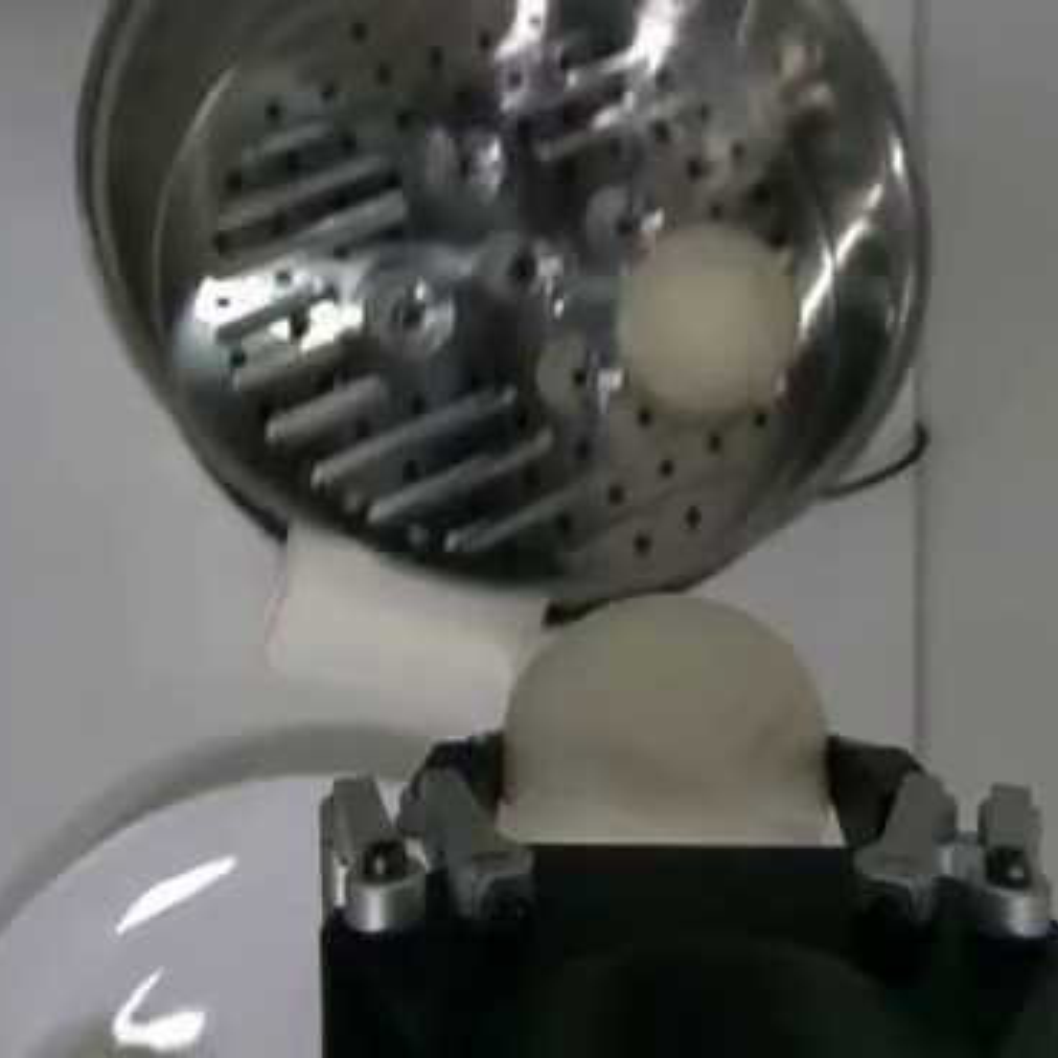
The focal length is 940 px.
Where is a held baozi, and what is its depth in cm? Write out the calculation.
Pixel: (659, 714)
Edge pixels: (506, 718), (825, 723)
Size in the image = √((825 − 506)² + (723 − 718)²) = 319 px
Physical size ≈ 7.9 cm
Depth = focal length × physical size ÷ size in the image = 940 × 7.9 ÷ 319 = 23.3 cm
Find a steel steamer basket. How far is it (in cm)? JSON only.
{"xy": [493, 277], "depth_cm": 39.4}
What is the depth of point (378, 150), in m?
0.394
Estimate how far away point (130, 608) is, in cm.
46.8
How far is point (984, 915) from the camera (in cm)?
15.0
